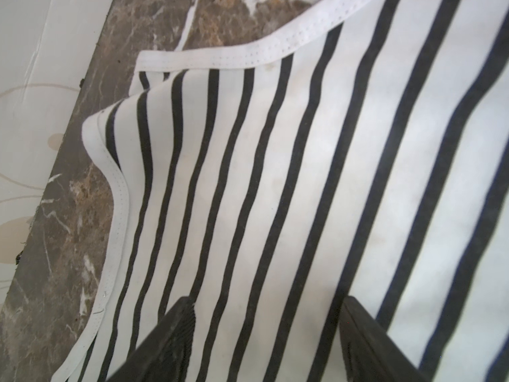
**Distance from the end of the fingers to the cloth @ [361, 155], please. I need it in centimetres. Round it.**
My estimate: 7 centimetres.

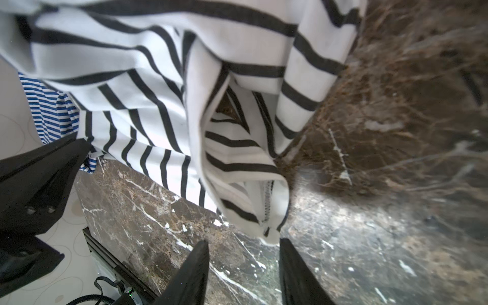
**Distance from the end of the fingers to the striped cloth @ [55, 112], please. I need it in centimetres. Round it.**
My estimate: 39 centimetres.

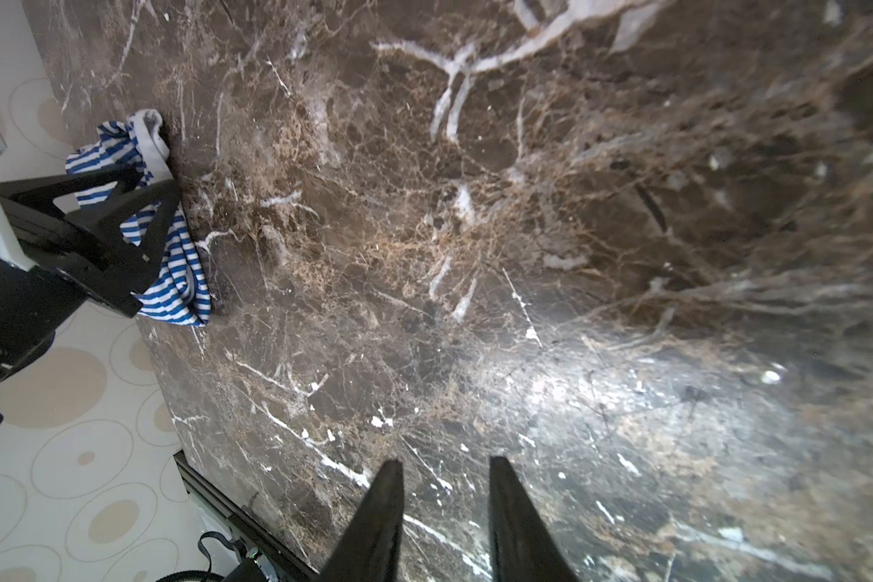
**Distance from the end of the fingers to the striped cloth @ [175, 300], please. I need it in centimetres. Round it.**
My estimate: 33 centimetres.

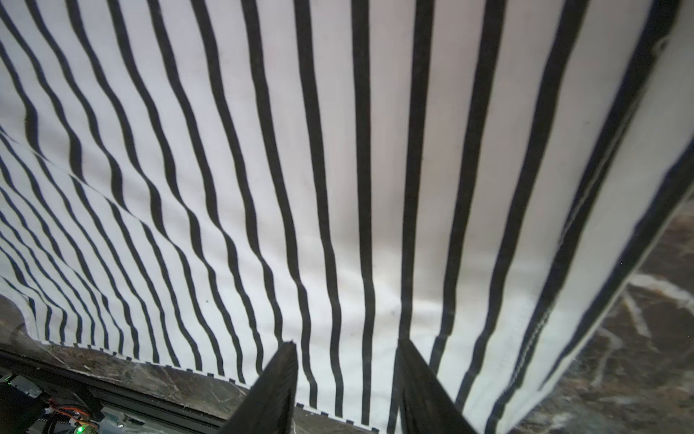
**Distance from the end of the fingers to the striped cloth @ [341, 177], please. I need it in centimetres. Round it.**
My estimate: 7 centimetres.

